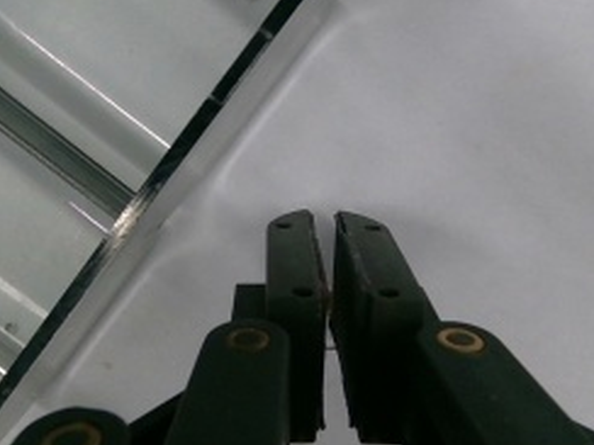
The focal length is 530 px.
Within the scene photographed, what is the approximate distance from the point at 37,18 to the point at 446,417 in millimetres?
104

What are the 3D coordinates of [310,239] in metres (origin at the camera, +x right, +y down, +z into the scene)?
(0.002, 0.003, 0.090)

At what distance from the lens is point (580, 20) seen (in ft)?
0.35

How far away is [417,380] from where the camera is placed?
7.0cm

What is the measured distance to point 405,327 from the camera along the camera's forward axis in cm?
7.3

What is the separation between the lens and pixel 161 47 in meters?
0.11

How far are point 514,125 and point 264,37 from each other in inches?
2.60

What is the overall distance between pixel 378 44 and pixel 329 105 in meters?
0.01

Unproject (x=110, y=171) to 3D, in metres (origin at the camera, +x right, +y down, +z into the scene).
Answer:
(-0.039, -0.011, 0.110)

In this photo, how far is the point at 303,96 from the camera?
10.8 cm

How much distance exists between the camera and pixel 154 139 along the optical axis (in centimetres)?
10.9

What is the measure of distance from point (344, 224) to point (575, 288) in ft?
0.18

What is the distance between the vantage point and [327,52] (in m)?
0.11

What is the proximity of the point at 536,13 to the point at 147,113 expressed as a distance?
0.08 metres

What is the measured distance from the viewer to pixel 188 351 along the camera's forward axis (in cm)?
11.7

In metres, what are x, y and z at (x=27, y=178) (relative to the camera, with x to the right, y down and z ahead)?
(-0.057, -0.009, 0.110)

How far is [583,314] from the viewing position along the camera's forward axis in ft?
0.38

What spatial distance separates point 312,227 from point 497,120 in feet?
0.15
